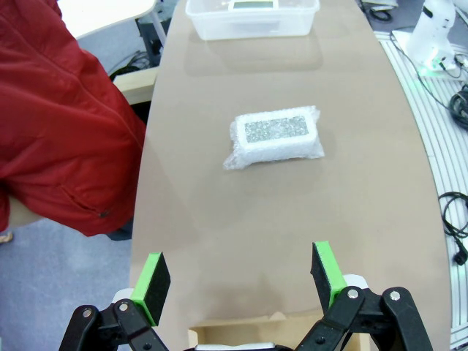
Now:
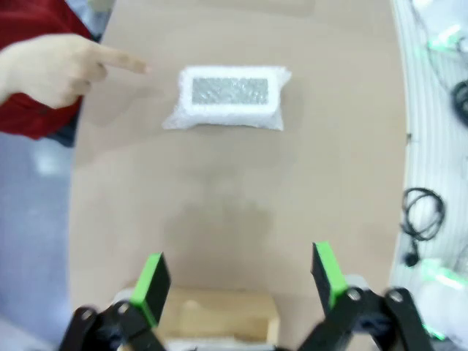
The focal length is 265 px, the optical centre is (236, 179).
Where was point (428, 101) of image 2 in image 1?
[431, 120]
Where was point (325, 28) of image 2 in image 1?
[335, 76]
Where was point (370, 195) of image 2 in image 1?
[408, 196]
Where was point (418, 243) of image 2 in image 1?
[462, 240]
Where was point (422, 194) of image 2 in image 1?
[451, 198]
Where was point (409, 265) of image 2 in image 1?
[460, 263]
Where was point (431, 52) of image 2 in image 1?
[422, 79]
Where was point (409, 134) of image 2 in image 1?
[426, 151]
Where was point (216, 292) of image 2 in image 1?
[293, 313]
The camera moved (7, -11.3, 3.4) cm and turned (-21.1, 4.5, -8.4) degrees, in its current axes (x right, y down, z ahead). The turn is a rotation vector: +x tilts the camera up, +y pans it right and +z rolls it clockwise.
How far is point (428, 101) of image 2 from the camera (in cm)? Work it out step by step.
Match in image 1: (431, 120)
Lens distortion: too large to triangulate
Depth by eye: about 55.5 cm
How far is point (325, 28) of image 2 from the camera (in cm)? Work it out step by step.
Match in image 1: (335, 76)
Lens distortion: too large to triangulate
Depth by eye: about 42.3 cm
